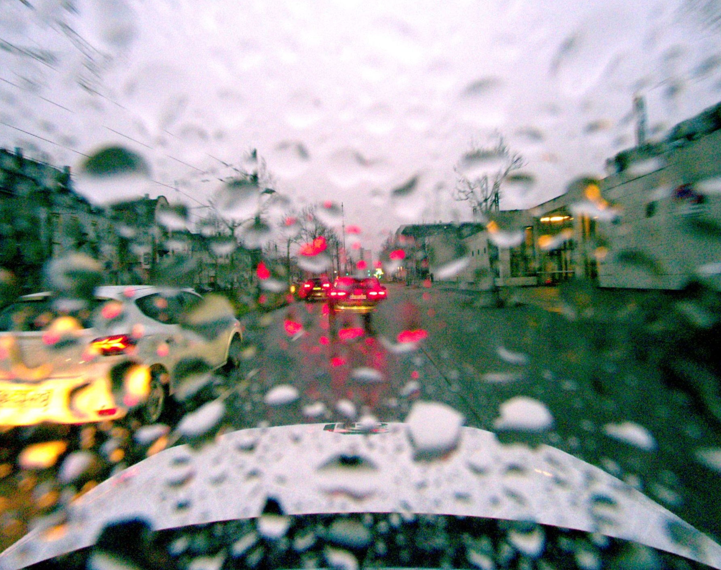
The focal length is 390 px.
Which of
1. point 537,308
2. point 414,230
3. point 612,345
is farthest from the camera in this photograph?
point 414,230

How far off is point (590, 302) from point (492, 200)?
585cm

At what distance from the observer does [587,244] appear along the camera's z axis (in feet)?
73.7

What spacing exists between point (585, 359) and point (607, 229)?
55.0 ft

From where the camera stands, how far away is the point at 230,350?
244 inches

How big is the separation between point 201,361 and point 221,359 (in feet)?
2.70

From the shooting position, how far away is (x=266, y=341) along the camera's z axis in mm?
9742

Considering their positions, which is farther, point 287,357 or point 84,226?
point 84,226

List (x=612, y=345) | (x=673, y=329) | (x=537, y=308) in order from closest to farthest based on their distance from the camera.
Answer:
(x=673, y=329), (x=612, y=345), (x=537, y=308)

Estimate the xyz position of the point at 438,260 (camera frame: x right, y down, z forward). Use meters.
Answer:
(9.56, -3.03, 49.19)

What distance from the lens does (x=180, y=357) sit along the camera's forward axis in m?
4.60

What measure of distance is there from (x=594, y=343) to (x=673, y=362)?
1675mm

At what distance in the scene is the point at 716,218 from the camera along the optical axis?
13763 millimetres

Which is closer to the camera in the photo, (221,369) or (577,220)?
(221,369)

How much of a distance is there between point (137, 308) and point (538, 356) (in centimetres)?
593

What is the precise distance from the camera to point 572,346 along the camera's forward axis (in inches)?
285

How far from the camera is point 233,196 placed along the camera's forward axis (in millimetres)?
17529

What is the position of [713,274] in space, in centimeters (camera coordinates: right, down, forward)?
(1227, -40, 1404)

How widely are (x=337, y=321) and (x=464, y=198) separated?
33.4 ft

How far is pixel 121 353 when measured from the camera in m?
3.50

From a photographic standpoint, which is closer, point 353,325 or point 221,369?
point 221,369

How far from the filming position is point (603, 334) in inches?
322

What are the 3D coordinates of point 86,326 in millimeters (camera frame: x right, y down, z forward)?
(-2380, 353, 3357)
